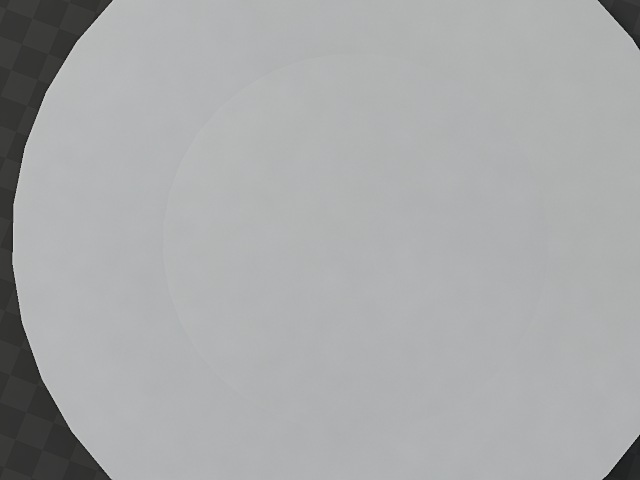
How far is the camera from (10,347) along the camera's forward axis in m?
0.698

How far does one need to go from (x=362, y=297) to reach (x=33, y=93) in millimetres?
126

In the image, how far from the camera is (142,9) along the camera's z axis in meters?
0.700

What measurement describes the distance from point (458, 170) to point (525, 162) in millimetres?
22

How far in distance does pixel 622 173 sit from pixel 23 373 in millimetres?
200

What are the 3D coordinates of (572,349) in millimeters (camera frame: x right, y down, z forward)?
(79, 34, 689)

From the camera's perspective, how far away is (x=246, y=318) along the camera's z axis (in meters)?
0.696

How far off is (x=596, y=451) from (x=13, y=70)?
0.734 ft

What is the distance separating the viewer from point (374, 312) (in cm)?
69.7

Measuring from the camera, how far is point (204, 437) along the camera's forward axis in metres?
0.683

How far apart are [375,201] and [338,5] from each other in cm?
6.5

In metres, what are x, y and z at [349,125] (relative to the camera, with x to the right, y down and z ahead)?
(0.009, -0.037, 0.707)

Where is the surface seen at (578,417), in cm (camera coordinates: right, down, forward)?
(8.0, 5.5, 68.1)

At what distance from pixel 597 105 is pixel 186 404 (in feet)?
0.529

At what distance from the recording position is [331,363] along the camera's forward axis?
27.32 inches

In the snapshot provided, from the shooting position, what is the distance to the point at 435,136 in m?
0.707

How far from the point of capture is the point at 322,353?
69.5 cm

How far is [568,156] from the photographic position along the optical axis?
702 millimetres
